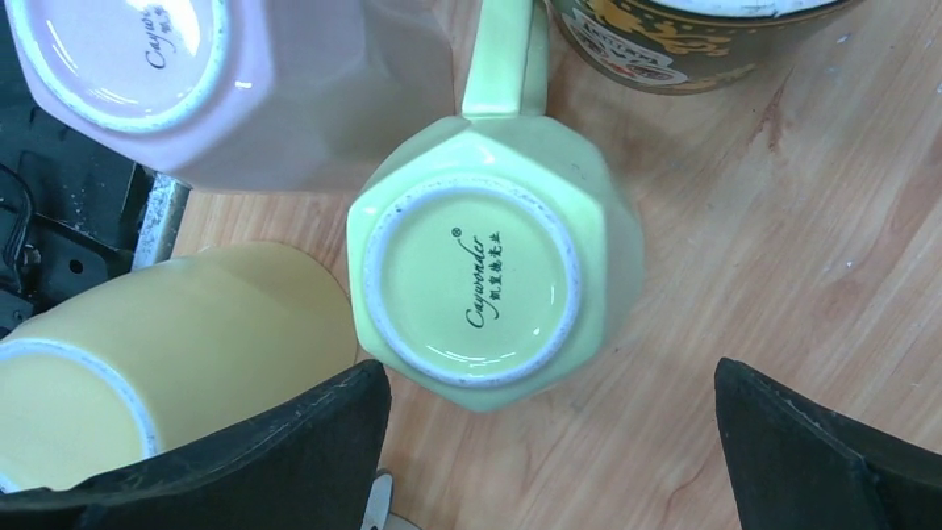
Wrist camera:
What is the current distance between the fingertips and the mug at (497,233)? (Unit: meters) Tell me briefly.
Right now, the mug at (497,233) is 0.051 m from the gripper tips.

